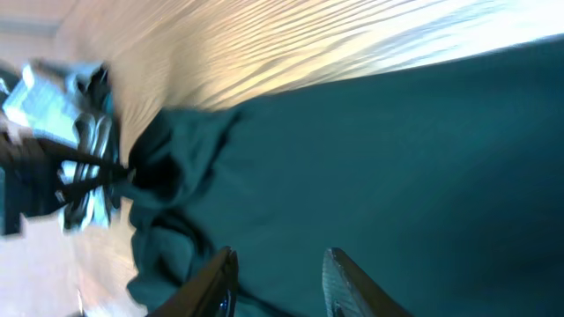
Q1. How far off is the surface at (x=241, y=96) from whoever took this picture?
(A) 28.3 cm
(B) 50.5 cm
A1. (A) 28.3 cm

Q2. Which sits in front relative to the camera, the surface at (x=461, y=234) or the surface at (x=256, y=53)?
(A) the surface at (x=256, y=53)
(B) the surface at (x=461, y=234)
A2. (B) the surface at (x=461, y=234)

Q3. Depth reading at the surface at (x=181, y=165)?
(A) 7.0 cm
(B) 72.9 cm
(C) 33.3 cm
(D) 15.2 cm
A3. (C) 33.3 cm

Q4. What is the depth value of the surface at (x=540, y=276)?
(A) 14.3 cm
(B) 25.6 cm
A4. (A) 14.3 cm

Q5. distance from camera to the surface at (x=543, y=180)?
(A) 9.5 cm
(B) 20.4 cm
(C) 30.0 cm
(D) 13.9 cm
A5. (D) 13.9 cm

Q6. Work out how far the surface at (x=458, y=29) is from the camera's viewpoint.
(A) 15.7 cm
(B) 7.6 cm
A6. (A) 15.7 cm

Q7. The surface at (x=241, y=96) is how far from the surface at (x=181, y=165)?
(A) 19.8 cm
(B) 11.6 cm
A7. (B) 11.6 cm

